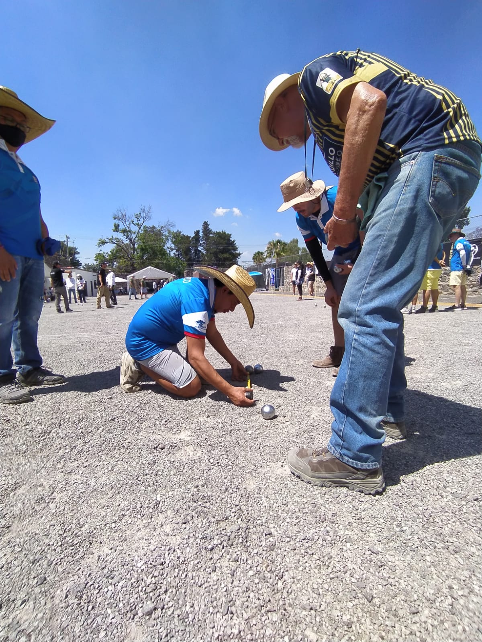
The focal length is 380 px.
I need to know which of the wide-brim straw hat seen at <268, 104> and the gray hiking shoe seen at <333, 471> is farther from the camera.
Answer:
The wide-brim straw hat
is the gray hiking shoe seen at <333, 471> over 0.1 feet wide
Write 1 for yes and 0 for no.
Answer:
1
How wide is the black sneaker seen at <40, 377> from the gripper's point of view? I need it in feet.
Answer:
0.3 feet
